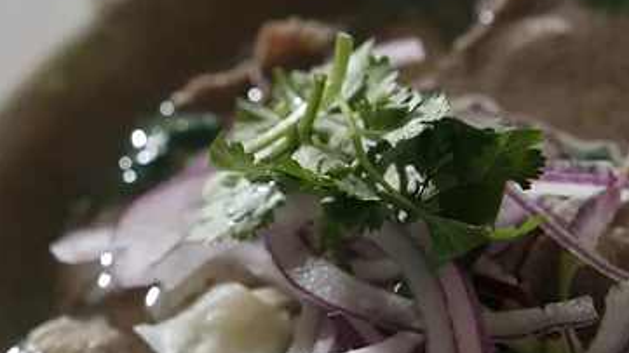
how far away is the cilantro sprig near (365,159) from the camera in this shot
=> 34.1 centimeters
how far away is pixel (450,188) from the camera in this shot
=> 33.9 centimeters
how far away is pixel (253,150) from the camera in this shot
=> 35.6 centimeters
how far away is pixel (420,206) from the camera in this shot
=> 33.8 centimeters
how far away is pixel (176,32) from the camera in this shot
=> 44.7 centimeters
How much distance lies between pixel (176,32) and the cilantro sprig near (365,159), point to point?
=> 11.0 centimeters
